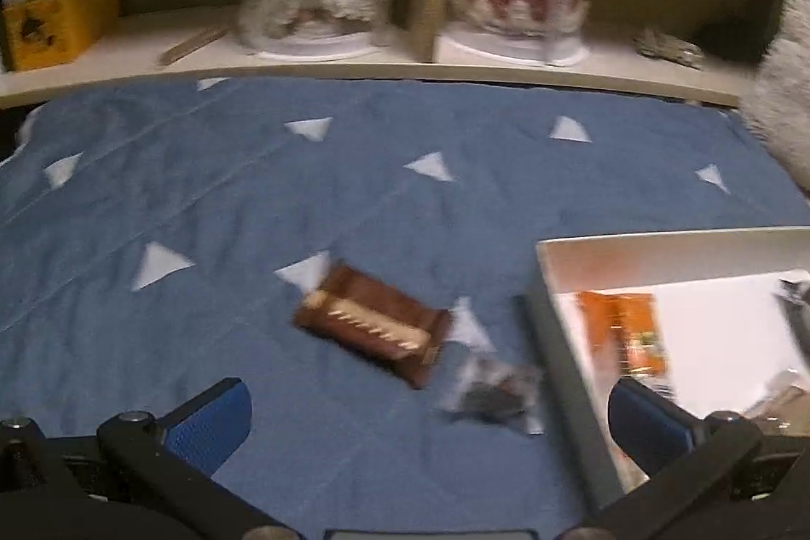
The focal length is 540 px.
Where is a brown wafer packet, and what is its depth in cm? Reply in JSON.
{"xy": [352, 309], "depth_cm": 32.1}
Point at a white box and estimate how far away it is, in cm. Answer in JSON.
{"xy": [727, 335], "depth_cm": 36.1}
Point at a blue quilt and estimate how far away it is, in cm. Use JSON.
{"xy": [147, 246], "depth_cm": 33.1}
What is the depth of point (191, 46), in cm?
54.4
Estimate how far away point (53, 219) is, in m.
0.332
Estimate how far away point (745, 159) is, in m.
0.528
